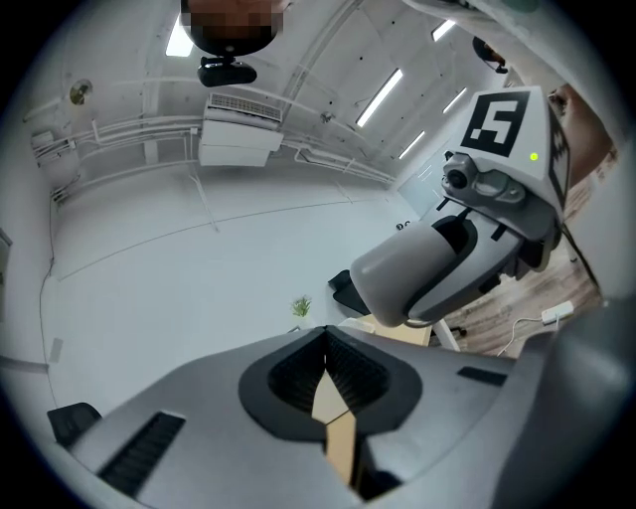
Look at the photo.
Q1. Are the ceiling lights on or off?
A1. The ceiling lights are on.

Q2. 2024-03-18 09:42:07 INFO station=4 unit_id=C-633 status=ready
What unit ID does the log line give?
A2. The unit ID in the log line is C-633.

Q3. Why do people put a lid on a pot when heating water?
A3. A lid keeps the heat in, so the water boils sooner.

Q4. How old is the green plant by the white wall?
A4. I can't tell the plant's age from a photo.

Q5. Would the surface at (261, 320) be more than 3 feet from the camera in this shot?
A5. yes

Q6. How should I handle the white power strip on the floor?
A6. Keep it dry and avoid tugging its cord.

Q7. What is the direct line distance between the surface at (357, 224) and the surface at (261, 320)? Give it in feet. Just the number.
A7. 7.4

Q8. How far into the scene is the point seen at (421, 274), counting from the camera? Give it in feet. Just the number.
A8. 0.4

